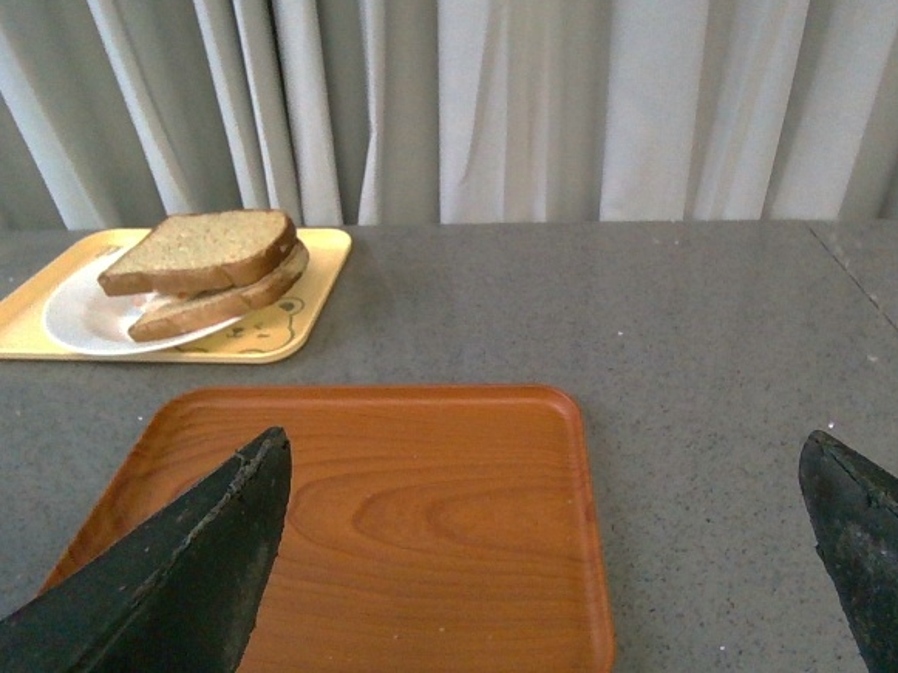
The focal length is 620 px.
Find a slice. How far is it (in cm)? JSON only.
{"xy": [193, 254], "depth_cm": 50.6}
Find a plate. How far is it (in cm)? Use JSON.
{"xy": [87, 321], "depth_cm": 56.4}
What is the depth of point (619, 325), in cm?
54.3
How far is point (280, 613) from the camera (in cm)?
32.7
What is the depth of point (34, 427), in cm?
45.4
